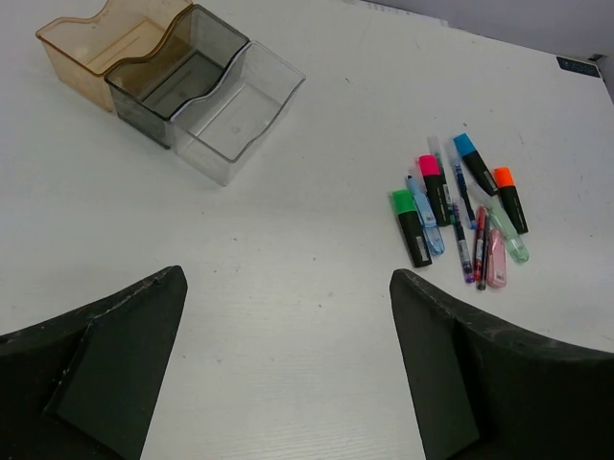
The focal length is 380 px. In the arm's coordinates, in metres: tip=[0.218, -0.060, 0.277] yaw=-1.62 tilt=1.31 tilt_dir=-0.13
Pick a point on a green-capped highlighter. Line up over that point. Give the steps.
Green-capped highlighter: at (404, 203)
Going straight down, the gripper lands at: (216, 350)
Error right in the image ≈ 0.222 m
Error up in the image ≈ 0.191 m
Image right, in the arm's axes = (cos(yaw), sin(yaw)) = (cos(-1.62), sin(-1.62)) = (-0.049, -0.999)
Image up, in the arm's axes = (-sin(yaw), cos(yaw)) = (0.999, -0.049)
Move = error right × image right + error up × image up = 0.222 × (-0.049, -0.999) + 0.191 × (0.999, -0.049) = (0.180, -0.231) m
Target = tip + move = (0.218, -0.060) + (0.180, -0.231) = (0.398, -0.291) m
Distance to move = √(0.180² + (-0.231)²) = 0.293 m
Already lined up (within 0.02 m)? 0.293 ≥ 0.02, so no
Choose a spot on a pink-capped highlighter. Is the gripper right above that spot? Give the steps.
Pink-capped highlighter: at (497, 273)
Going straight down, the gripper lands at: (216, 350)
Error right in the image ≈ 0.355 m
Error up in the image ≈ 0.110 m
Image right, in the arm's axes = (cos(yaw), sin(yaw)) = (cos(-1.62), sin(-1.62)) = (-0.049, -0.999)
Image up, in the arm's axes = (-sin(yaw), cos(yaw)) = (0.999, -0.049)
Move = error right × image right + error up × image up = 0.355 × (-0.049, -0.999) + 0.110 × (0.999, -0.049) = (0.092, -0.360) m
Target = tip + move = (0.218, -0.060) + (0.092, -0.360) = (0.310, -0.420) m
Distance to move = √(0.092² + (-0.360)²) = 0.372 m
Lined up (within 0.02 m)? 0.372 ≥ 0.02, so no
